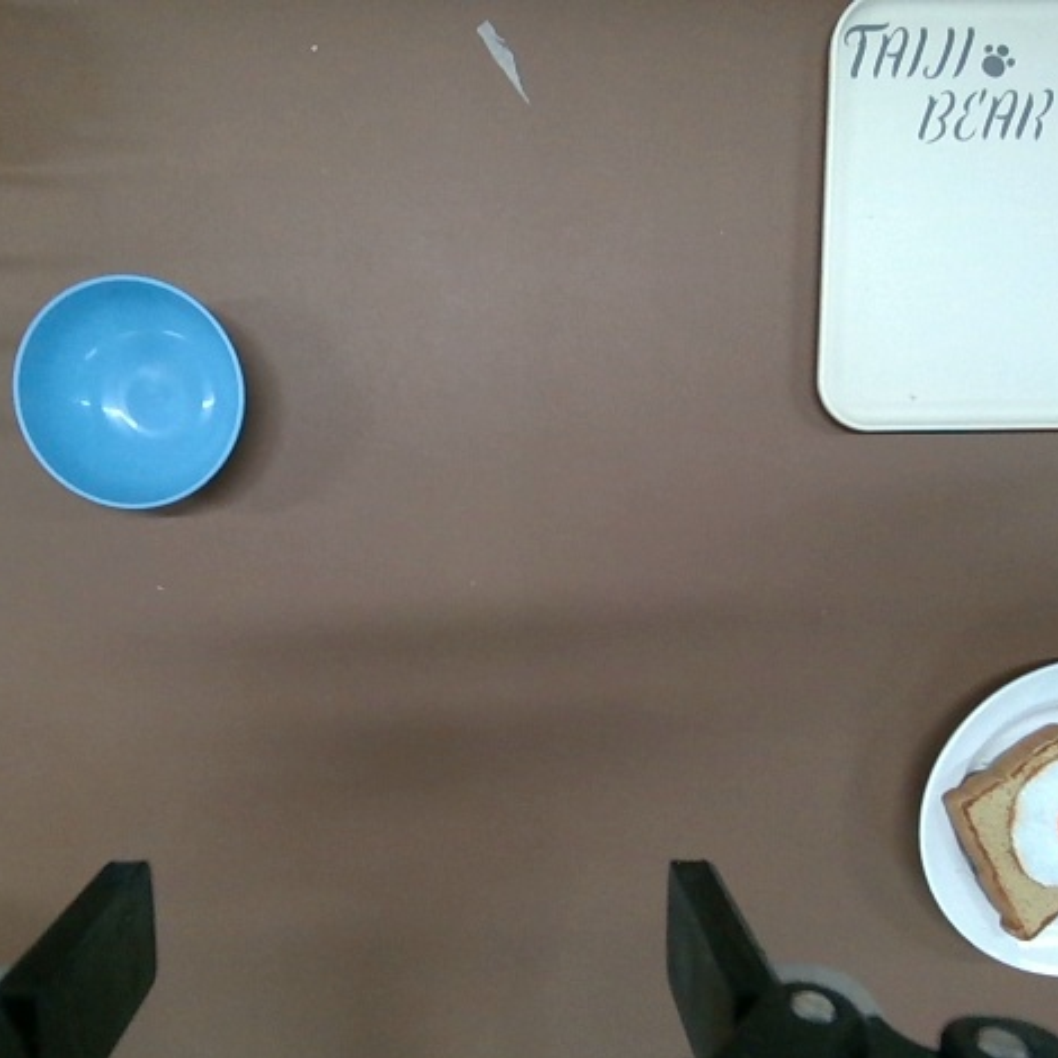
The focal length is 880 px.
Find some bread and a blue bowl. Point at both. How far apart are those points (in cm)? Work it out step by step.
Bread: at (984, 800), depth ≈ 55.3 cm
Blue bowl: at (129, 388), depth ≈ 54.0 cm
Gap in the image plane ≈ 60.1 cm
Depth gap = 55.3 - 54.0 = 1.3 cm
Straight-line distance = √(gap in the image plane² + depth gap²) = √(60.1² + 1.3²) = 60.1 cm
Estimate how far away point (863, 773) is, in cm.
59.2
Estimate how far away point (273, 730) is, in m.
0.584
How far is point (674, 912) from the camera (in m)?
0.144
